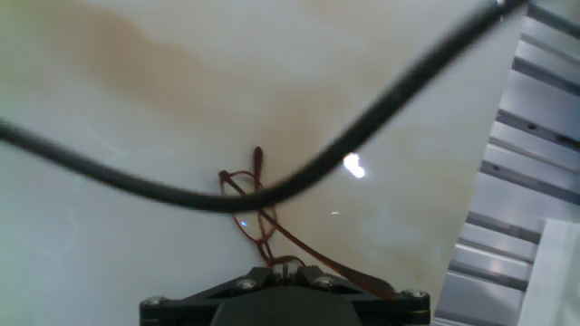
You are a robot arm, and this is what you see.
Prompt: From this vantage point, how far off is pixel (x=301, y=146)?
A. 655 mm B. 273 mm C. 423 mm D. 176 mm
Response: B. 273 mm

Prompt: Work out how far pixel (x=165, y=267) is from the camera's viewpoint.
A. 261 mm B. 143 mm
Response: A. 261 mm

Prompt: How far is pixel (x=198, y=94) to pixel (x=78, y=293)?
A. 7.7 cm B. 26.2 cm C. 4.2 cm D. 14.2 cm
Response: D. 14.2 cm

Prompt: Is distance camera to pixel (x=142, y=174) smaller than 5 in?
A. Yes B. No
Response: B. No

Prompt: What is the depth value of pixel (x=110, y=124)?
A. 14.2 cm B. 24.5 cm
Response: B. 24.5 cm

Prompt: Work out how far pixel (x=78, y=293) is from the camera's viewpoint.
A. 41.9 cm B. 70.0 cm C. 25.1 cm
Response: C. 25.1 cm

